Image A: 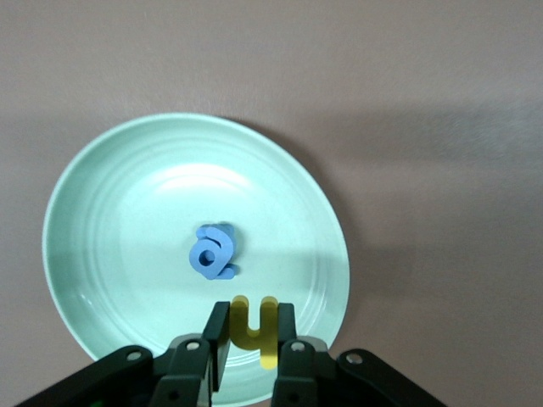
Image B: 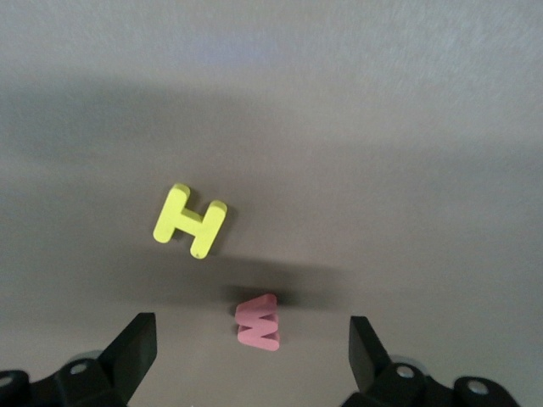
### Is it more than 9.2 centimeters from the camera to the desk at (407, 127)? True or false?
True

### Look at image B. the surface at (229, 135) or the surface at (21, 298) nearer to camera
The surface at (229, 135)

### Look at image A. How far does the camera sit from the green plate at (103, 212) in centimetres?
22.1 centimeters

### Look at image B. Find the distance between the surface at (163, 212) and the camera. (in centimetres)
15.9 centimeters

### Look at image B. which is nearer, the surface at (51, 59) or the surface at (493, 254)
The surface at (51, 59)

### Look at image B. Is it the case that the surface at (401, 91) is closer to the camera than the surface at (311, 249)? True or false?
True

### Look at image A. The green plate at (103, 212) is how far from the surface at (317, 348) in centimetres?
17.0 centimeters

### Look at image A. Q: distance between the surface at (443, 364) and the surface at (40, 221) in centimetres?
30.7 centimeters

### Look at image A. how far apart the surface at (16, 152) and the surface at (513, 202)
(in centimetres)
33.2 centimeters

